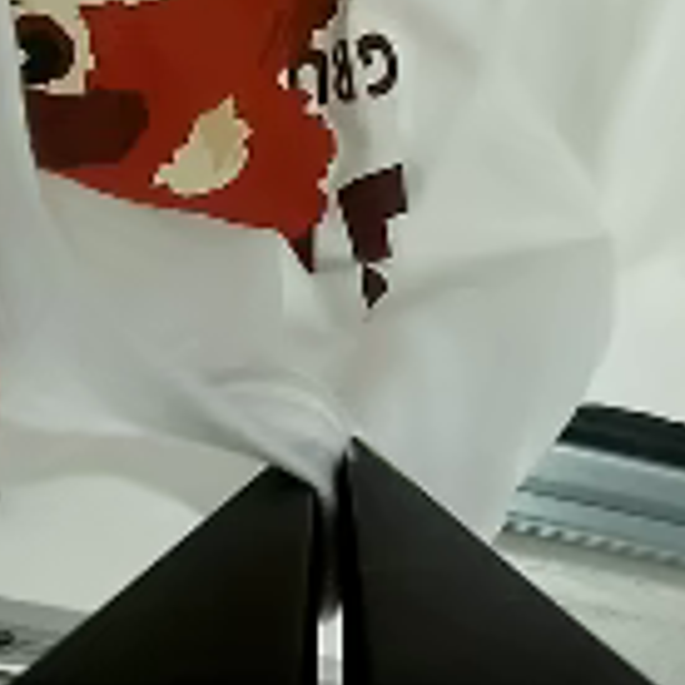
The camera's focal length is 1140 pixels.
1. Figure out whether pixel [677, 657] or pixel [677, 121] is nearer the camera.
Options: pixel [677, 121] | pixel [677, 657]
pixel [677, 121]
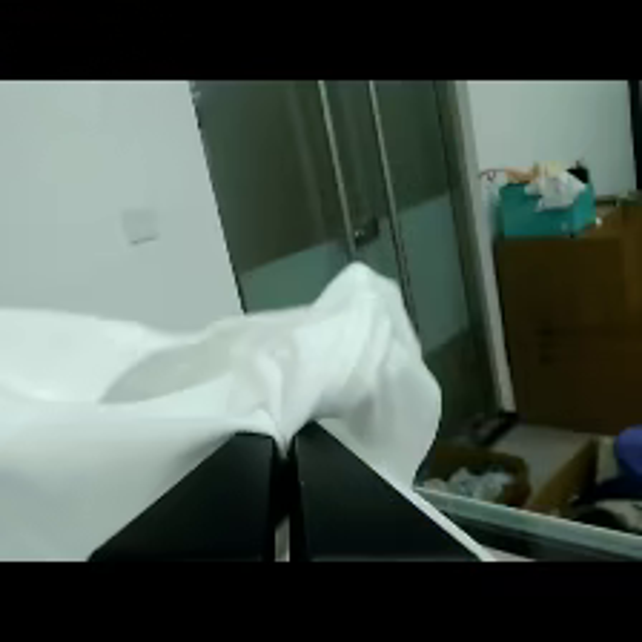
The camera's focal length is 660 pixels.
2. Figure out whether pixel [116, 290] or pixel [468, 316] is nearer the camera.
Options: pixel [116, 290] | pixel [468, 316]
pixel [116, 290]
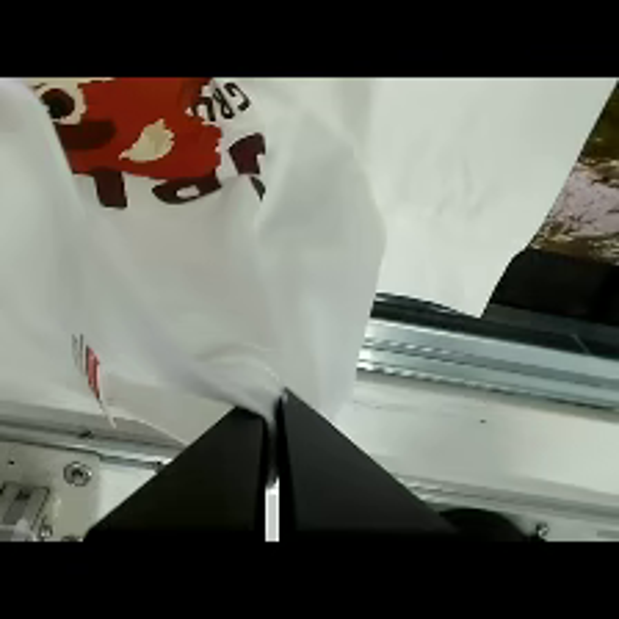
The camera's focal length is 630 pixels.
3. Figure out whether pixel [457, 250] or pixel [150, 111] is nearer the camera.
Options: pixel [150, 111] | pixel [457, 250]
pixel [150, 111]
